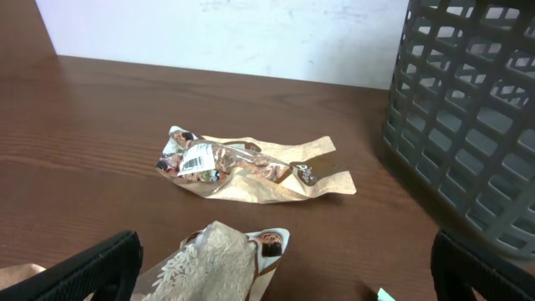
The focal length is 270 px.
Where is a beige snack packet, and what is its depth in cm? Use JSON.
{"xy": [246, 170], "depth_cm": 30.1}
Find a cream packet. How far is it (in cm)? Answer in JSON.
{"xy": [220, 268], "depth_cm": 20.4}
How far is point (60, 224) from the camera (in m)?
0.273
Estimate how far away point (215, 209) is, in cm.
30.2
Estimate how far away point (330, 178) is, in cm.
29.1
